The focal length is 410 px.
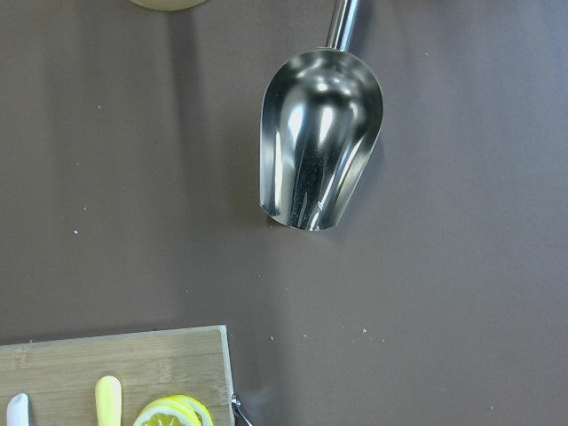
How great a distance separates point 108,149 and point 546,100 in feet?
1.279

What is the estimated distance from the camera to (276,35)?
372mm

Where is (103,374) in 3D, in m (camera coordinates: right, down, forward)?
(-0.159, 0.143, 0.358)

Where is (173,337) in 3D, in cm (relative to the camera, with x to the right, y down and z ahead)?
(-9.7, 11.0, 35.7)

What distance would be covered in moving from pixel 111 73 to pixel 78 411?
30.7 cm

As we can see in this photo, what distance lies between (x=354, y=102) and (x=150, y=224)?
21.0cm

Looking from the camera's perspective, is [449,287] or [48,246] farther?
[48,246]

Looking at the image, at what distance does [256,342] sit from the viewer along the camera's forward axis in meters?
0.362

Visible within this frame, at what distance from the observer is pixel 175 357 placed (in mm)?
355

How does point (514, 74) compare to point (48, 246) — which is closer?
point (514, 74)

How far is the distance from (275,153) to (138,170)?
0.439 ft

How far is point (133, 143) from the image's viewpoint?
38.0 centimetres

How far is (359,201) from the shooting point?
0.359 meters

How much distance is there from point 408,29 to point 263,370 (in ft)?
1.070

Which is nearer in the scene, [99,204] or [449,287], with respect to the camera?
[449,287]

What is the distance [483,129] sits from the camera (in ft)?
1.154

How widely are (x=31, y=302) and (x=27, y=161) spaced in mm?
133

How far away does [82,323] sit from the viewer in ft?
1.240

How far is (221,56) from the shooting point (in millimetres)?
376

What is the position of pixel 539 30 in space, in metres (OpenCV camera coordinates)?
(0.218, -0.156, 0.351)

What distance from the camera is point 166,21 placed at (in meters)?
0.383
